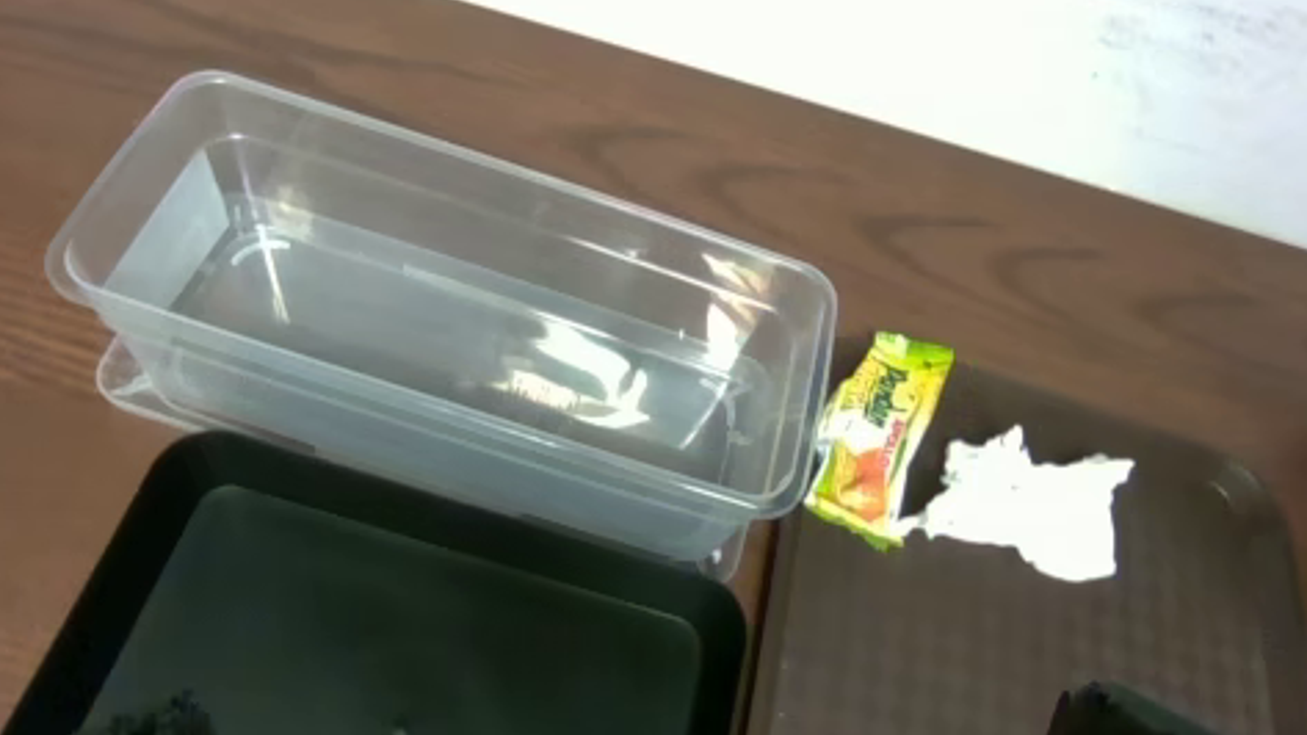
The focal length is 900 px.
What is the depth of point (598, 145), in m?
0.572
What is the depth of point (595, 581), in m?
0.428
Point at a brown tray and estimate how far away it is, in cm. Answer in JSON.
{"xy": [929, 647], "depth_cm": 45.3}
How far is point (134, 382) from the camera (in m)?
0.437
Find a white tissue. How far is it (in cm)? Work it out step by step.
Pixel: (1015, 501)
Opposite edges: (942, 474), (1112, 524)
Size in the image = sqrt((1112 - 942)^2 + (524 - 474)^2) = 177 px
Actual size ≈ 9.3 cm
Depth = focal length * actual size / size in the image = 900 * 9.3 / 177 = 47.3 cm
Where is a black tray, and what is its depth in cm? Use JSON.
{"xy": [462, 675], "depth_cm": 40.1}
